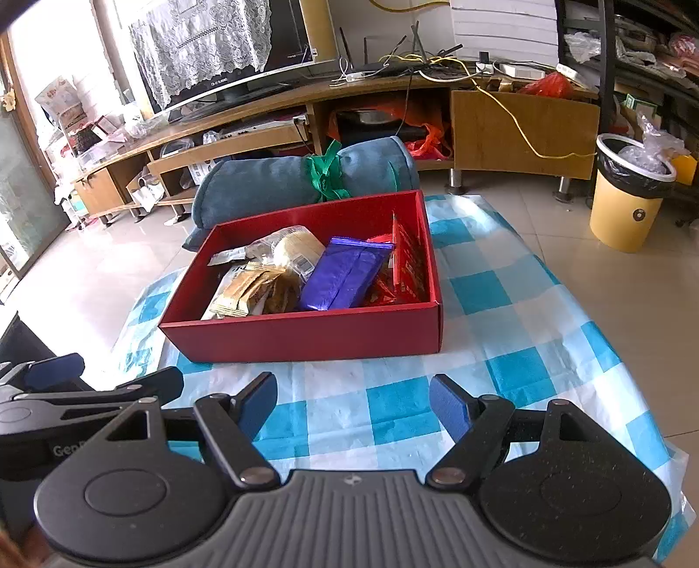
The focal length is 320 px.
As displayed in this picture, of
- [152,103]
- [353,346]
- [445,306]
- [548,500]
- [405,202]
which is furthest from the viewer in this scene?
[152,103]

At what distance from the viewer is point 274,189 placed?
1.509ft

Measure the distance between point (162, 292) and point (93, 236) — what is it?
1.738m

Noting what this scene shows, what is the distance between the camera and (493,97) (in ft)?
2.123

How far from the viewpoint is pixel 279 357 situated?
12.61 inches

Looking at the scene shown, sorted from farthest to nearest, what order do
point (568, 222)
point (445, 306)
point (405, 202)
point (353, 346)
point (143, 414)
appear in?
point (568, 222) > point (405, 202) > point (445, 306) > point (353, 346) > point (143, 414)

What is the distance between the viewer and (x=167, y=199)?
1159 mm

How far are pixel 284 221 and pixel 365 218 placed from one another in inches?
4.19

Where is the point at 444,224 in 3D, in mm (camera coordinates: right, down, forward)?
(126, -107, 419)

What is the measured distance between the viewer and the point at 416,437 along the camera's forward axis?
0.249 meters

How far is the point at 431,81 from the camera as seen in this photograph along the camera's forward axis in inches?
27.51

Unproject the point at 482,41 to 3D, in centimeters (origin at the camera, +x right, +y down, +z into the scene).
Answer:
(45.0, -90.3, 78.2)

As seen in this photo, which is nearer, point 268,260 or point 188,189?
point 268,260

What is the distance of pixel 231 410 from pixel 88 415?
0.066 metres

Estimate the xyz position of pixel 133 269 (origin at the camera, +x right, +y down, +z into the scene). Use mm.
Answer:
(-881, -139, 1102)

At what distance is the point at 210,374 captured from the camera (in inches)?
13.16

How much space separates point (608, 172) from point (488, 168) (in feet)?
1.159

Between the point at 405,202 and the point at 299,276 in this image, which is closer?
the point at 299,276

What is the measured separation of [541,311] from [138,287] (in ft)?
3.924

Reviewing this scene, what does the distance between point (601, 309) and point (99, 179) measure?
2060mm

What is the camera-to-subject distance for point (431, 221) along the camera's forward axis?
16.93 inches

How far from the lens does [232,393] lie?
0.313 meters

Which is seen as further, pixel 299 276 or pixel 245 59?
pixel 245 59
